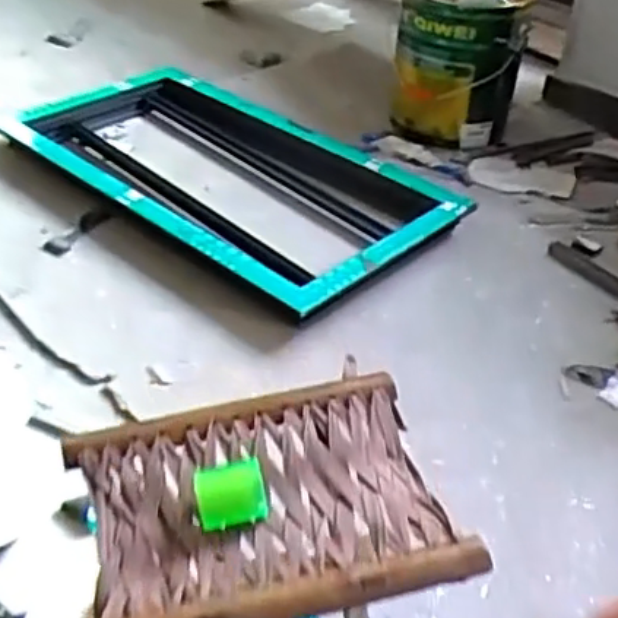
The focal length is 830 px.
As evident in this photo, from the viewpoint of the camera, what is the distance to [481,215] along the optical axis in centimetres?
159.7

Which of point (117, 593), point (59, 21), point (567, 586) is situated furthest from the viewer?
point (59, 21)

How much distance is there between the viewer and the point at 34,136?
1.631 meters

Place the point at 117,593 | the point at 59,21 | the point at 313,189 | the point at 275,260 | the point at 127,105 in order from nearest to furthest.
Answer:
the point at 117,593
the point at 275,260
the point at 313,189
the point at 127,105
the point at 59,21

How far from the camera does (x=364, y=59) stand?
239.7cm

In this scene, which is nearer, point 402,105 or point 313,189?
point 313,189

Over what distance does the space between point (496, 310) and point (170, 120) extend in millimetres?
892

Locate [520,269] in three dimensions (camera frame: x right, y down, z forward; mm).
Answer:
(390, -73, 1521)

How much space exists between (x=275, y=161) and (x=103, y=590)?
1.197m

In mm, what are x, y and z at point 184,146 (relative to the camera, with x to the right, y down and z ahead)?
(-271, -354, 1790)

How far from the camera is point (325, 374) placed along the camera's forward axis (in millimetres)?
1297

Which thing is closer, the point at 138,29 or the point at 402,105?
the point at 402,105

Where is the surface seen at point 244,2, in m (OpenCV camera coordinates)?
(-0.208, -0.991, 2.635)

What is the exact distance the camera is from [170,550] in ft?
2.270

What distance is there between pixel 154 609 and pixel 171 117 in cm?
142.7

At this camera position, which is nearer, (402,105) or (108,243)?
(108,243)

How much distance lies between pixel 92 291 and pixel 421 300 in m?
0.544

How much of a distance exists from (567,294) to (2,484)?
0.970m

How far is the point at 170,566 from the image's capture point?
2.237 feet

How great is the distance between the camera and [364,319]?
4.373 ft

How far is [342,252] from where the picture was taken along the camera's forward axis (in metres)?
1.546

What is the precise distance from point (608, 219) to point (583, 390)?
535 mm

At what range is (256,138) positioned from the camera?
179.8 cm
